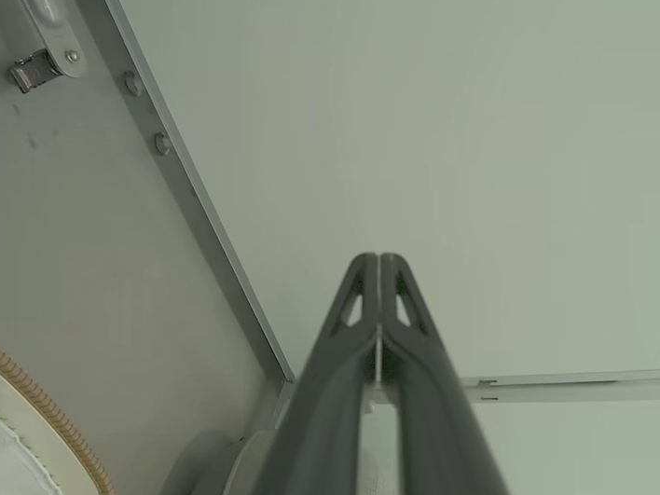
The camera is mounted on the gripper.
Tell me the distance from the viewpoint to the basket at 48,416. Reply in plain English.
Answer:
The camera is 0.402 m from the basket at 48,416.
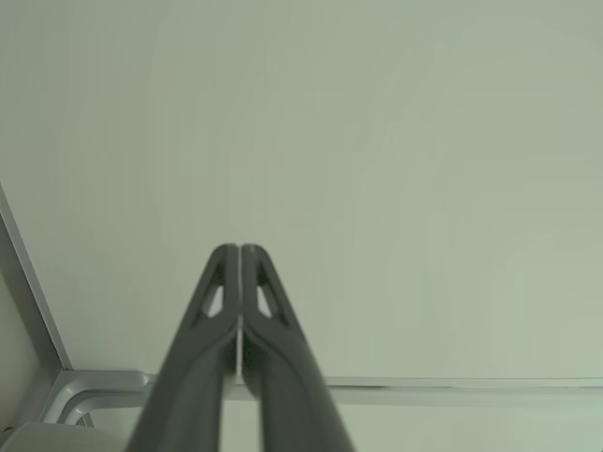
Tell me the distance from the viewpoint to the pale partition at 376,147. Reply in plain English.
Answer:
The camera is 0.658 m from the pale partition at 376,147.
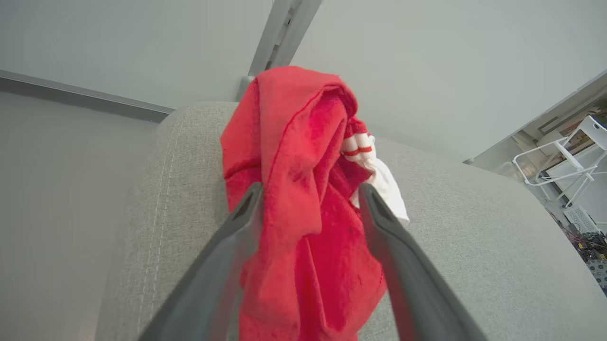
Tell me the distance from the viewpoint to the white-striped cuff at 358,143. Reply in plain English.
Answer:
The camera is 0.151 m from the white-striped cuff at 358,143.
